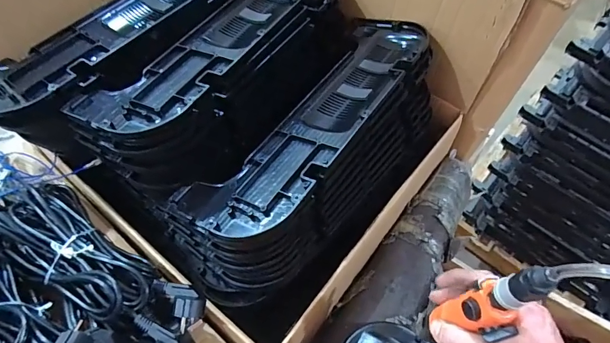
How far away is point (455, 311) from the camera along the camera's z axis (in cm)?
38.4

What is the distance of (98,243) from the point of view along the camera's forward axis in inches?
19.20

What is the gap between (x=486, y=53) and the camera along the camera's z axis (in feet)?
2.050

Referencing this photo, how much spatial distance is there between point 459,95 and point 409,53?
0.144 meters

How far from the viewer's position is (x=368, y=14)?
2.348 ft

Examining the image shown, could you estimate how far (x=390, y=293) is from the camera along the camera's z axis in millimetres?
599

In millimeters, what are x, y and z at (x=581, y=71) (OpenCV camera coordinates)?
(722, -261, 1021)

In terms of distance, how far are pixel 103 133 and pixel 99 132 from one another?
0.42 inches

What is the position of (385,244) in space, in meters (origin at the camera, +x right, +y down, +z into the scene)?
(0.135, 0.122, 0.659)

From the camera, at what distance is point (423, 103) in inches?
26.62

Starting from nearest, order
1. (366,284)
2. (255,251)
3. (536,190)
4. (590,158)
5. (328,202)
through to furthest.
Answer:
(255,251), (328,202), (366,284), (590,158), (536,190)

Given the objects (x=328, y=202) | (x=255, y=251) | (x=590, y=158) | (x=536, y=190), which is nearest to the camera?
(x=255, y=251)

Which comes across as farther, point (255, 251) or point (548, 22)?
point (548, 22)

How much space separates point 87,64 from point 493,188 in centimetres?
142.6

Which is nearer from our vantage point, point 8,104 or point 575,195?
point 8,104

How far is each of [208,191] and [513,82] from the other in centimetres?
54.0

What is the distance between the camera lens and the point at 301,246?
0.523 meters

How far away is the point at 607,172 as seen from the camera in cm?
115.1

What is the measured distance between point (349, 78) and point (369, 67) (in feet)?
0.139

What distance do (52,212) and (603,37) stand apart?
1.225 metres

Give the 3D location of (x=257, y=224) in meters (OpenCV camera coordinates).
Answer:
(-0.055, 0.061, 0.457)

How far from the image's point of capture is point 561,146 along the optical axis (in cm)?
119.7

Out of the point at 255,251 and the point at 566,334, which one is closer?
the point at 255,251
